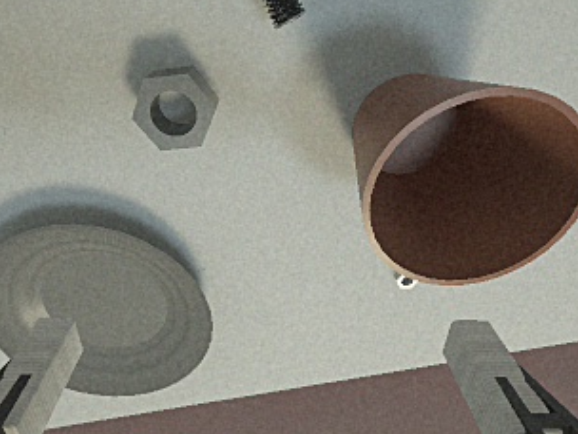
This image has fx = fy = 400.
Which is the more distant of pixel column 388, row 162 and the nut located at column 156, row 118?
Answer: pixel column 388, row 162
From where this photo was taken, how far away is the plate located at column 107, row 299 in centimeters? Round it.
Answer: 28
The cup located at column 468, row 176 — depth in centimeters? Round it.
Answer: 22
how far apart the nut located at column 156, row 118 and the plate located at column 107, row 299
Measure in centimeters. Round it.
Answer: 15
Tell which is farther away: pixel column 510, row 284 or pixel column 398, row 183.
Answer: pixel column 510, row 284
